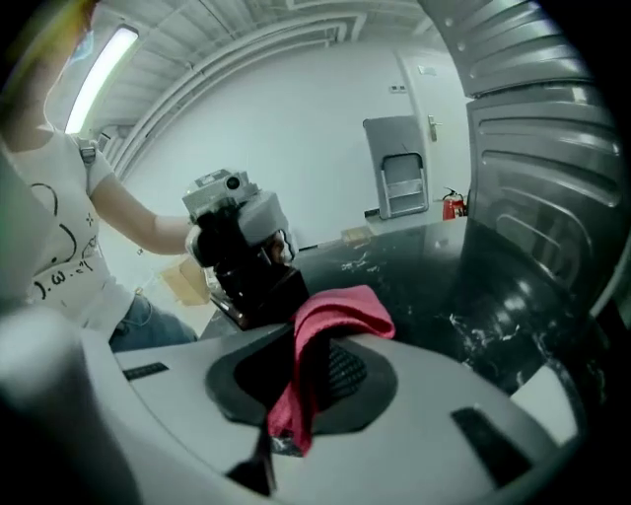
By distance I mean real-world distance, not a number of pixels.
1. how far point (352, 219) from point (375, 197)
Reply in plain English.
It comes to 0.40 metres.
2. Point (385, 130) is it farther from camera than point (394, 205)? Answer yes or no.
no
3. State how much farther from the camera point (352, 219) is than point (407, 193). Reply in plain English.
That's about 0.39 metres.
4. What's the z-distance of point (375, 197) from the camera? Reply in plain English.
Roughly 1.70 metres.
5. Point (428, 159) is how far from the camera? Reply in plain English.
That's 1.33 metres.
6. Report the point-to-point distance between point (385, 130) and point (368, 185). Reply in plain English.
My estimate is 0.65 metres.
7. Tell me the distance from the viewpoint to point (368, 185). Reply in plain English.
The depth is 1.64 metres.
